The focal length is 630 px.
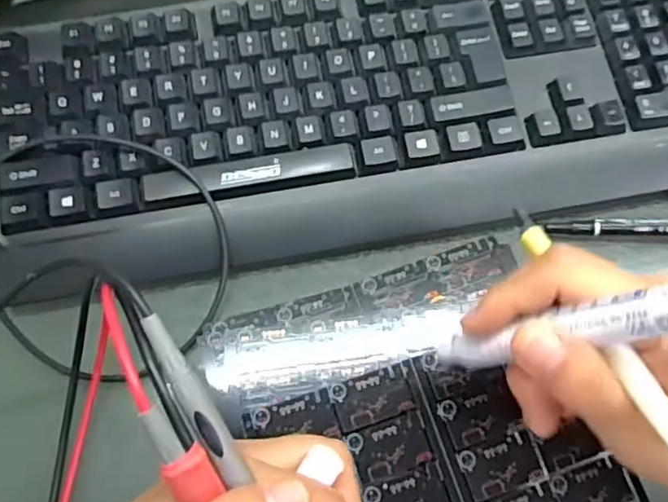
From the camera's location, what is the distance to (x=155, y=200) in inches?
13.21

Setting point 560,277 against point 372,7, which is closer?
point 560,277

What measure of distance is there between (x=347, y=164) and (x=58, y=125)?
0.157 metres

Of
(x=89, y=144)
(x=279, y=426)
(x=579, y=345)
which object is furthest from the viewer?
(x=89, y=144)

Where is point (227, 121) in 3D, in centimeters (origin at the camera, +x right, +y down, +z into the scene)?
(-5.8, -7.1, 34.7)

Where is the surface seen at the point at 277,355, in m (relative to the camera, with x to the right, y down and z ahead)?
(-0.028, 0.052, 0.314)

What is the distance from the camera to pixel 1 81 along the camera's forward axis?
0.349 meters

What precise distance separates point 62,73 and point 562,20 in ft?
0.946

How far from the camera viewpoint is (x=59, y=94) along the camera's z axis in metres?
0.348

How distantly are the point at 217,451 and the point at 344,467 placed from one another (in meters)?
0.060

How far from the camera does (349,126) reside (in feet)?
1.140

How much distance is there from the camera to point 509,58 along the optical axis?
36.4 centimetres

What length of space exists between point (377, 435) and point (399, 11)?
23.8 cm

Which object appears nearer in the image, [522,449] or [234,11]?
[522,449]

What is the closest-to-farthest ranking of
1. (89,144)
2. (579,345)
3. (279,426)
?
(579,345) → (279,426) → (89,144)

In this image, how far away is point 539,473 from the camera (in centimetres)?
29.3

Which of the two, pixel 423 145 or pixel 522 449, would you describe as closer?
pixel 522 449

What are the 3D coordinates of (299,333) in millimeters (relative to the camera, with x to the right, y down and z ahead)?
(-17, 42, 322)

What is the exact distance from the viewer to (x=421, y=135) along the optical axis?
34.8 cm

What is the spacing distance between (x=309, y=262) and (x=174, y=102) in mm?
115

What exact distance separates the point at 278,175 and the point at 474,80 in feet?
0.412

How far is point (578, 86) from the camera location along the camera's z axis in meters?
0.362

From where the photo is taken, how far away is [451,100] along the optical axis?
35.5cm
